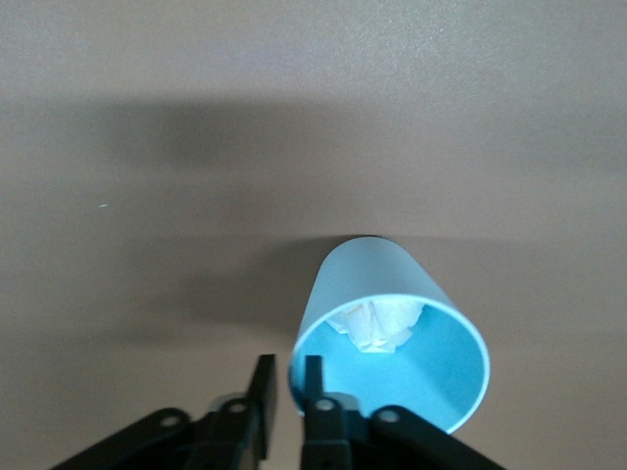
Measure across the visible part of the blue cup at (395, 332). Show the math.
True size ≈ 6.8 cm
Edge pixels: (302, 320), (484, 344)
Size in pixels = √((484 - 302)² + (344 - 320)²) = 184 px
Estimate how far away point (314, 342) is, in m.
0.195
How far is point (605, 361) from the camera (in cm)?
24.3
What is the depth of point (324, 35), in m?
0.176
